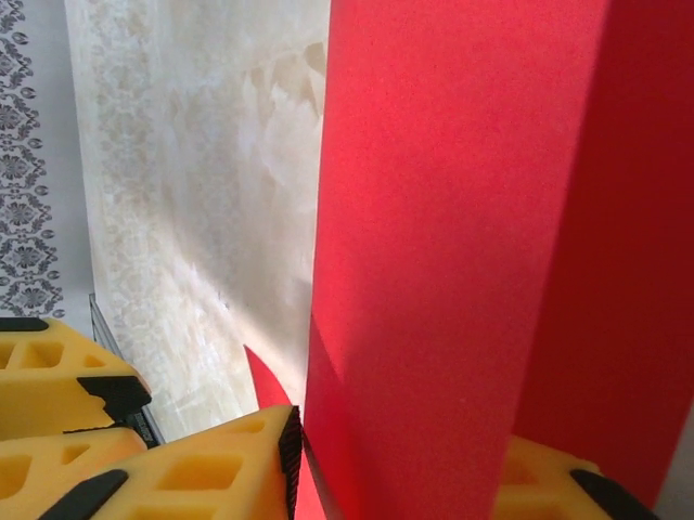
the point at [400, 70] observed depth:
6.9cm
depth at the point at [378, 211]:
7.6cm
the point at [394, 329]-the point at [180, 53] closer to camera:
the point at [394, 329]
